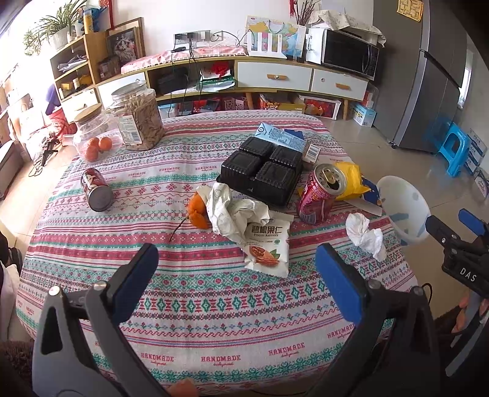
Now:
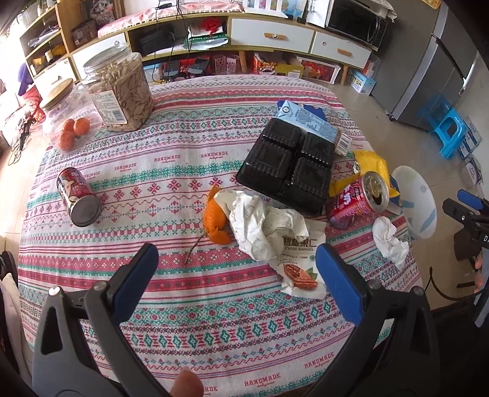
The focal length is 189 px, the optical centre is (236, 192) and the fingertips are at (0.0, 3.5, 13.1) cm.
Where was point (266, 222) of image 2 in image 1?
[231, 204]
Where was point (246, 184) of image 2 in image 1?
[222, 182]
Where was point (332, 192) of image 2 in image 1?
[300, 192]
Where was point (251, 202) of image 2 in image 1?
[218, 187]
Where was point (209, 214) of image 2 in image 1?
[192, 201]
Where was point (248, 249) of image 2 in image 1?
[215, 224]
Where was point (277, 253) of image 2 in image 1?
[239, 229]
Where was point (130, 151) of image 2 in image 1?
[142, 163]
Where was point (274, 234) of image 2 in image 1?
[237, 214]
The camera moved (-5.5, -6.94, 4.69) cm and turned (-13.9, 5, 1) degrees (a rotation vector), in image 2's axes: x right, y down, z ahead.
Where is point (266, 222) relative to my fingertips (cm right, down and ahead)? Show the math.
In image 1: (231, 204)
Lens distortion: small
Corrected for the turn = (231, 204) rotated by (13.9, -5, -1) degrees = (214, 158)
Shift in y = 158 - 222 = -64 px
Pixels from centre = 158 - 192 = -34 px
Depth = (focal length * move down - pixels from centre * move ahead) / shift = (189 * (-6.94) - (-34) * 4.69) / (-64) = (-1311.66 - (-159.46)) / (-64) = -1152.2 / (-64) = 18.0 cm
Right of the camera = (x - centre x) * depth / focal length = (266 - 236) * 18.0 / 189 = 2.9 cm
Down from the camera = (y - centre y) * depth / focal length = (222 - 192) * 18.0 / 189 = 2.9 cm
From the fingertips = (right, down, depth) - fingertips = (2.9, 2.9, 18.0) - (0.0, 3.5, 13.1) = (2.9, -0.6, 4.9) cm
Between the fingers? no
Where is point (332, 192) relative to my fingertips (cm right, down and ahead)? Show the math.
In image 1: (300, 192)
Lens distortion: too large to triangulate
Estimated depth: about 23.8 cm
Right of the camera: about 13.4 cm
Down from the camera: about 0.1 cm
From the fingertips = (right, down, depth) - fingertips = (13.4, 0.1, 23.8) - (0.0, 3.5, 13.1) = (13.4, -3.4, 10.7) cm
Between the fingers? no
